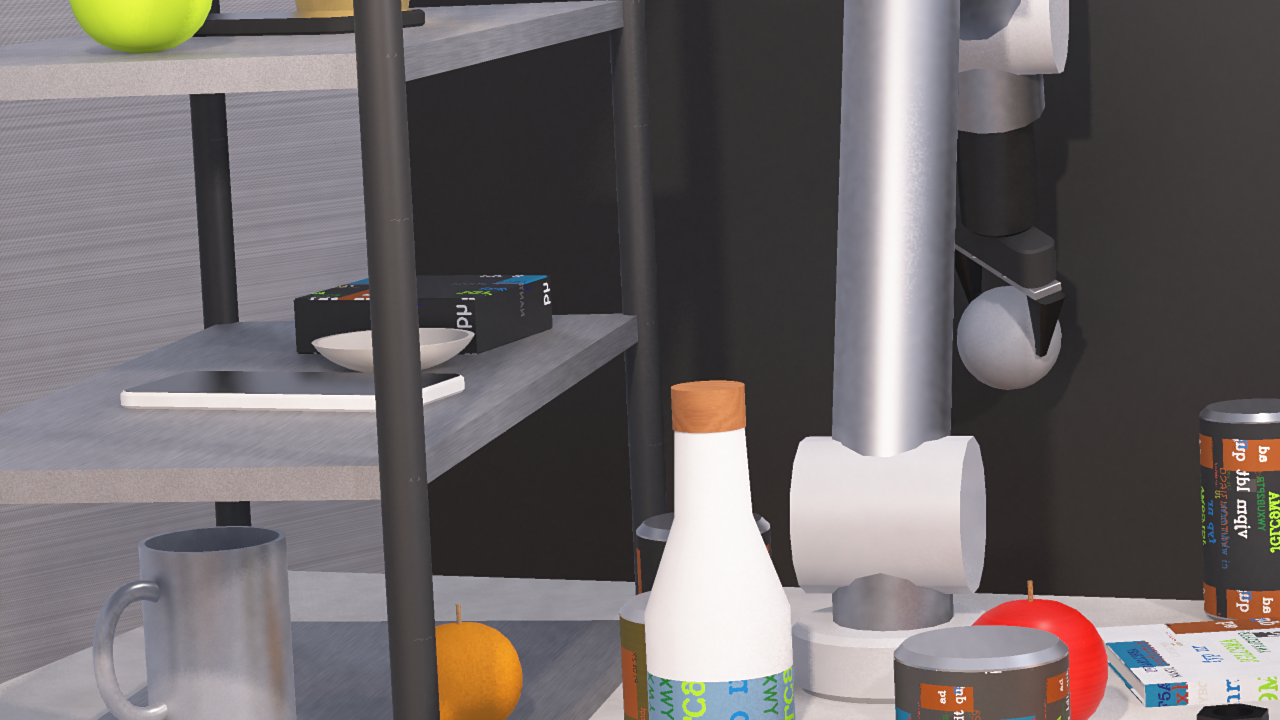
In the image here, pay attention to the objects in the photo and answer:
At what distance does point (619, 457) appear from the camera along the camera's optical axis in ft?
8.395

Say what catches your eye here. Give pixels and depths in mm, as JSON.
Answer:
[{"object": "bottle", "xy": [716, 578], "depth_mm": 1486}, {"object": "mug", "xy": [206, 627], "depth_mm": 1799}]

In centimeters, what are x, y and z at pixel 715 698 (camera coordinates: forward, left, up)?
(148.5, -3.0, -13.6)

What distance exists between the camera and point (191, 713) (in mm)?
1806

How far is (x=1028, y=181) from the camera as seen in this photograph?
2.296 m

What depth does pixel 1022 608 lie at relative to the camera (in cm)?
183.3

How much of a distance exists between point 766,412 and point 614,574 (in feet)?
0.542

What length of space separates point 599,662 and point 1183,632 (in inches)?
12.64

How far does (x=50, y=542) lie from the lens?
14.061 feet

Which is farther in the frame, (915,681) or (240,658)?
(240,658)

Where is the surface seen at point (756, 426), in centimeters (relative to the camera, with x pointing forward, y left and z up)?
(251.7, -7.9, -4.5)

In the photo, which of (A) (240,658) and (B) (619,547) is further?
(B) (619,547)

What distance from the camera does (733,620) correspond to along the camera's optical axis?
1.482 m

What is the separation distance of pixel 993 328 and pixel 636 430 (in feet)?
1.131

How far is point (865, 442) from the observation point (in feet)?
6.415

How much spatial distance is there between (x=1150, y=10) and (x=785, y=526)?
17.07 inches

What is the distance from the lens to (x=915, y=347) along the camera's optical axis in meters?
1.962
